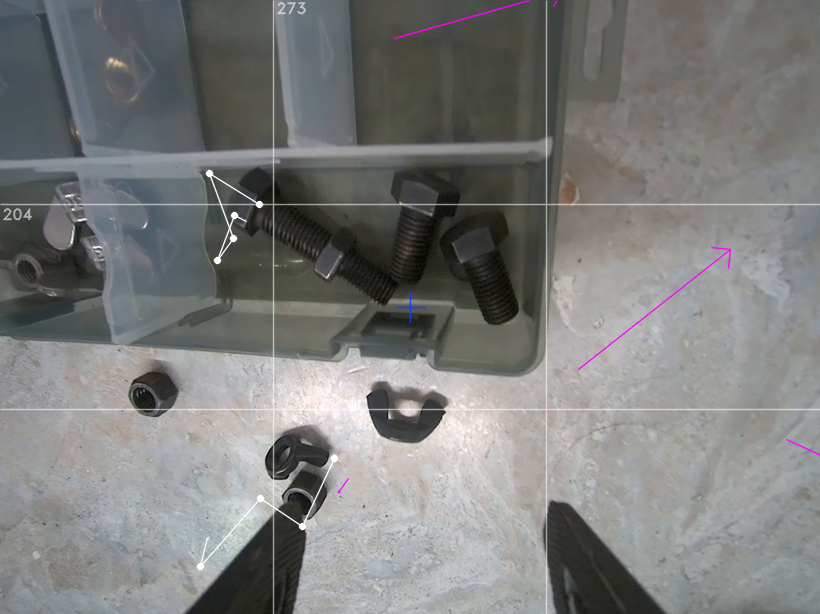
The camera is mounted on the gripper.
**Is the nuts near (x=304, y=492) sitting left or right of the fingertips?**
left

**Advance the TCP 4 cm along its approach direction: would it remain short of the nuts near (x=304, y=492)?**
yes

